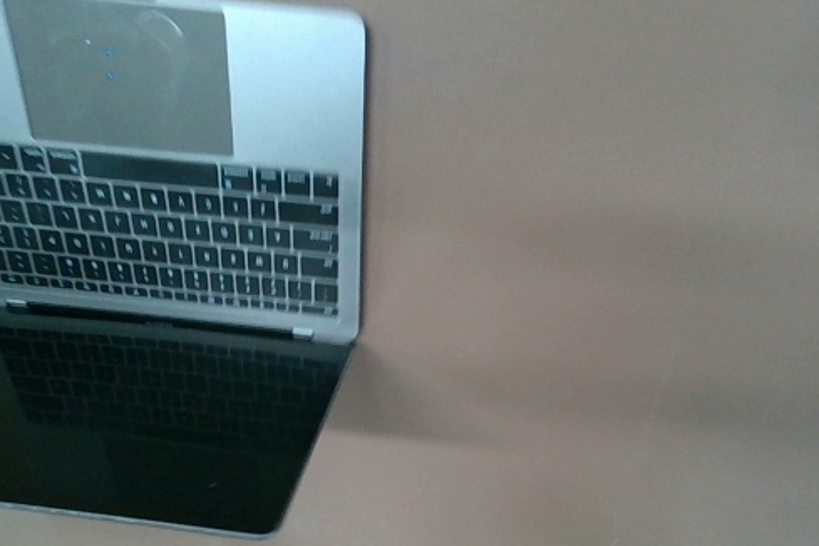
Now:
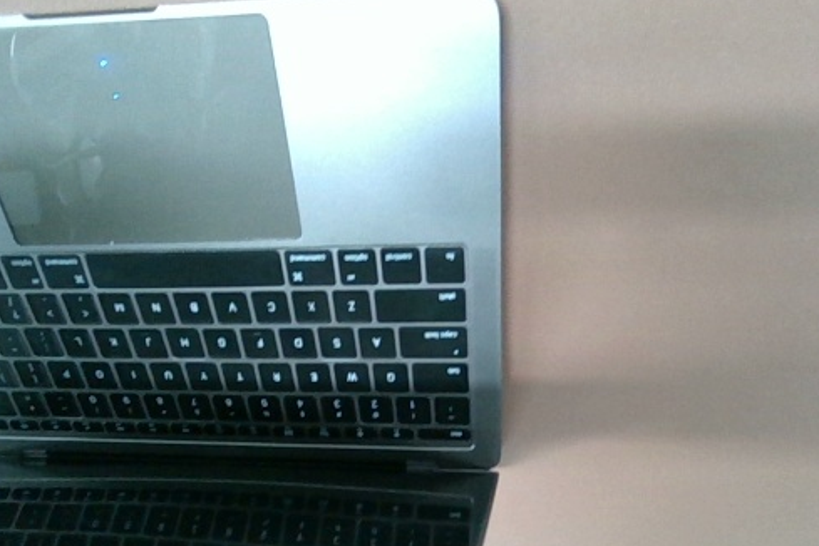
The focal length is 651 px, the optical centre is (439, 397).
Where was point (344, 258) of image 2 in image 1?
[260, 175]
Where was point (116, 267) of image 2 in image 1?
[102, 163]
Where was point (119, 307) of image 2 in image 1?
[100, 193]
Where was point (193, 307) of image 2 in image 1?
[153, 198]
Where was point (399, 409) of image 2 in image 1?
[290, 288]
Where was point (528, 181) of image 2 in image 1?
[381, 138]
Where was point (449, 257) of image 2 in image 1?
[328, 182]
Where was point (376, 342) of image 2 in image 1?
[277, 237]
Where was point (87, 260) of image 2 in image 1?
[82, 156]
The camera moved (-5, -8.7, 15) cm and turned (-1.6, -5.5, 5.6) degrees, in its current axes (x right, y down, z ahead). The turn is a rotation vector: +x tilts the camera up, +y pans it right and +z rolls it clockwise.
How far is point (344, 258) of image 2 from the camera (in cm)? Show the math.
In image 1: (260, 175)
Lens distortion: small
Without the rotation = (260, 175) rotated by (1.6, 5.5, -5.6) degrees = (303, 175)
Parallax in y = 175 − 258 = -83 px
Pixels from centre = 175 − 397 = -222 px
Depth = (focal length × move down − pixels from centre × move ahead) / parallax = (651 × (-8.7) − (-222) × 15) / (-83) = (-5663.7 − (-3330)) / (-83) = -2333.7 / (-83) = 28.1 cm
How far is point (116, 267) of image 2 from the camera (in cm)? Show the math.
In image 1: (102, 163)
Lens distortion: small
Without the rotation = (102, 163) rotated by (1.6, 5.5, -5.6) degrees = (154, 183)
Parallax in y = 183 − 267 = -84 px
Pixels from centre = 183 − 397 = -214 px
Depth = (focal length × move down − pixels from centre × move ahead) / parallax = (651 × (-8.7) − (-214) × 15) / (-84) = (-5663.7 − (-3210)) / (-84) = -2453.7 / (-84) = 29.2 cm
